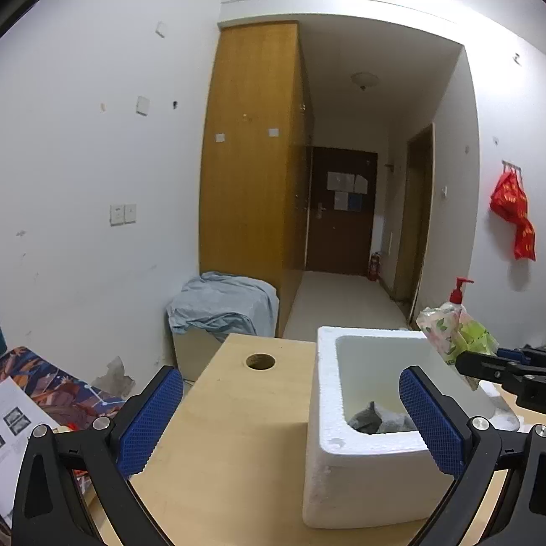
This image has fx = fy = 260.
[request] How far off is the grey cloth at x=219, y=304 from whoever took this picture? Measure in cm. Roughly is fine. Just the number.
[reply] 139
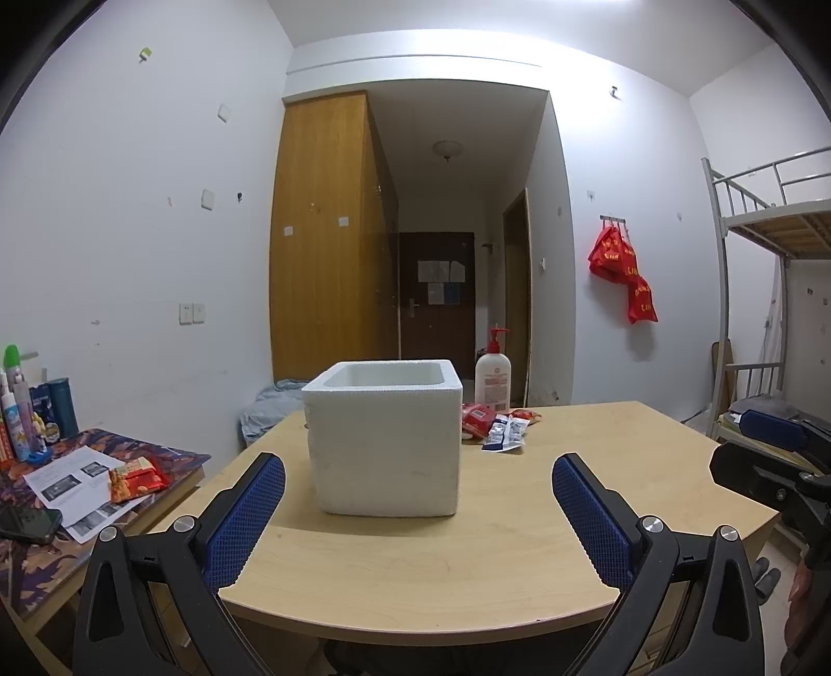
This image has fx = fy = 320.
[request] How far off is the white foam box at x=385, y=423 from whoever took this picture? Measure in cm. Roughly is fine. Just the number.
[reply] 33
